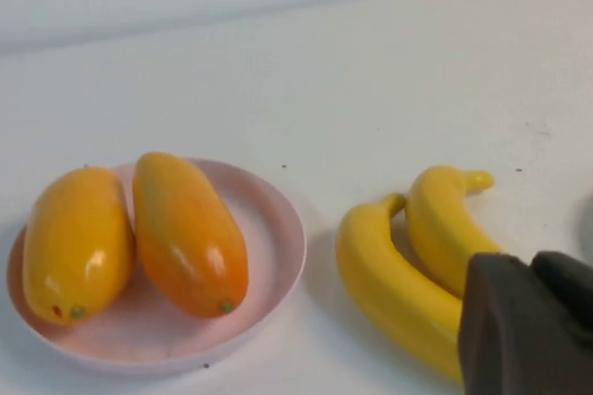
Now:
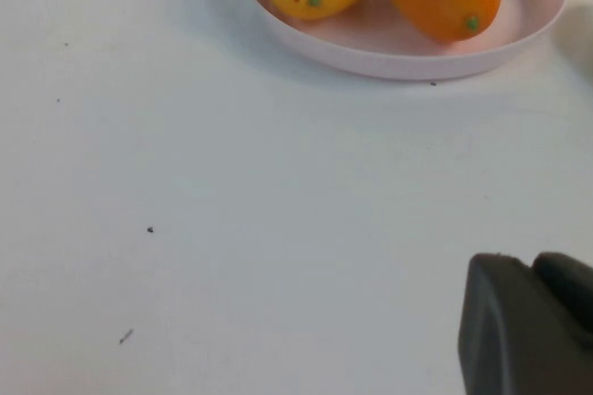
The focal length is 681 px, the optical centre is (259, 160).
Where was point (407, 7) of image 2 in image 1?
[168, 294]
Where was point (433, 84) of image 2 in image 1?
[206, 366]
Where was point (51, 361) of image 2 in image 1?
out of view
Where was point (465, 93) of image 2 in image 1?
[235, 367]
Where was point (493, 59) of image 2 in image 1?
[253, 329]
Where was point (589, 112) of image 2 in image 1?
[342, 365]
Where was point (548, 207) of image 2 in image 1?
out of view
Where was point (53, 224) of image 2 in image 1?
out of view
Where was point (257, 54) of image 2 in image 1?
[30, 363]
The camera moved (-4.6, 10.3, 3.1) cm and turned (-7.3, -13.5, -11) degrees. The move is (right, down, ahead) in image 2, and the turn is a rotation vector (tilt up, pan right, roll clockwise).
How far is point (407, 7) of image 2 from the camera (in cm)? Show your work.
In image 1: (168, 294)
Lens distortion: small
Without the rotation = (168, 294) rotated by (7.3, 13.5, 11) degrees = (313, 201)
Shift in y = 201 − 7 = 194 px
Pixels from centre = 201 − 160 = 41 px
Depth = (focal length × move down − pixels from centre × move ahead) / shift = (681 × 10.3 − 41 × 3.1) / 194 = (7014.3 − 127.1) / 194 = 6887.2 / 194 = 35.5 cm
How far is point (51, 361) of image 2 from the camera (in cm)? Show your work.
In image 1: out of view, so can't triangulate
Estimated depth ≈ 24.2 cm
